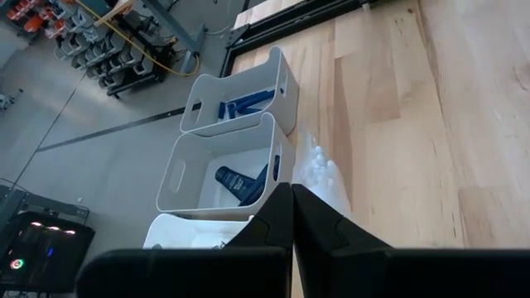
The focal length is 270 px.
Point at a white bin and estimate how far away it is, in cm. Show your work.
Location: (194, 197)
Edges: (159, 190), (294, 156)
Size in the image = sqrt((294 - 159)**2 + (190 - 156)**2) = 139 px
Real size ~ 21.6 cm
Distance = focal length * real size / size in the image = 270 * 21.6 / 139 = 42.0 cm
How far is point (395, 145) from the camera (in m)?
0.340
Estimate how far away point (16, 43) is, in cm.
538.4
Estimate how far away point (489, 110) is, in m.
0.302
